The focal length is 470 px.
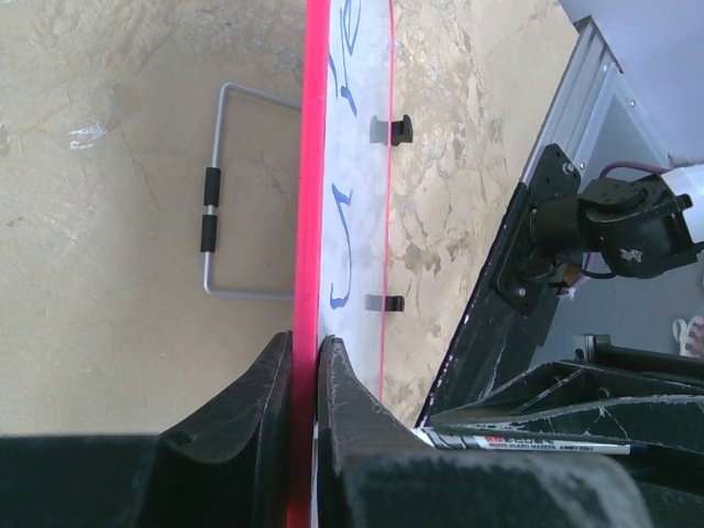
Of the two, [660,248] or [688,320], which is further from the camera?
[688,320]

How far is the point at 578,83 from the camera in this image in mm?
607

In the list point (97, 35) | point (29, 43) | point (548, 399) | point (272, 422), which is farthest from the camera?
point (97, 35)

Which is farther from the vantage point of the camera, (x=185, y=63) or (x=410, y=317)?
(x=410, y=317)

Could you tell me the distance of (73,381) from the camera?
0.281m

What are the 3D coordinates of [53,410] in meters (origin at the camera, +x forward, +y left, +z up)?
(0.275, 0.181, -0.089)

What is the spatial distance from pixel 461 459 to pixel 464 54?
524mm

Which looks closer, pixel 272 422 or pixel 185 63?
pixel 272 422

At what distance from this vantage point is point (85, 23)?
0.951 ft

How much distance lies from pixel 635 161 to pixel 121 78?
2.198 ft

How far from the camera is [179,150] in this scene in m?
0.323

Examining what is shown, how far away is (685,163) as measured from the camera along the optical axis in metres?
0.749

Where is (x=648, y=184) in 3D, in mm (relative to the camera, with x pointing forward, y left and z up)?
(426, -262, 70)

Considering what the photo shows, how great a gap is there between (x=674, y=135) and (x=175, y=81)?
0.726 m

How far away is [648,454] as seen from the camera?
0.641 ft

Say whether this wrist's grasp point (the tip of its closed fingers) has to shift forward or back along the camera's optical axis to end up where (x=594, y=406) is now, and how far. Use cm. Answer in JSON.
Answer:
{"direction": "forward", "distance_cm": 5.2}

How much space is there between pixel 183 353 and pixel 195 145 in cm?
14.6

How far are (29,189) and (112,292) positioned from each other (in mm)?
77

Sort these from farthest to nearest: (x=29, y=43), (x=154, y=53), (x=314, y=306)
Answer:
(x=154, y=53) > (x=29, y=43) > (x=314, y=306)

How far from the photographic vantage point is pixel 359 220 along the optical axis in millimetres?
207

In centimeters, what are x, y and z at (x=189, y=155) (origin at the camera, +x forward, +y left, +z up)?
(32.6, 11.4, 7.6)

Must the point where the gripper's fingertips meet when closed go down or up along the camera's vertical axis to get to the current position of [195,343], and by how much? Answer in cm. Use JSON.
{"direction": "down", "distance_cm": 3.0}

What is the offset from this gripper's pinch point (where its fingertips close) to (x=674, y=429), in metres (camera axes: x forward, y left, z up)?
(0.035, -0.137, -0.038)

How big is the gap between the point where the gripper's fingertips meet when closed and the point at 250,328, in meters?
0.212

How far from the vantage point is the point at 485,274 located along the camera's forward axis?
498mm

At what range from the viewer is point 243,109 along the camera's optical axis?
350 mm

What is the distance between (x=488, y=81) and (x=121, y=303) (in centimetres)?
42.6
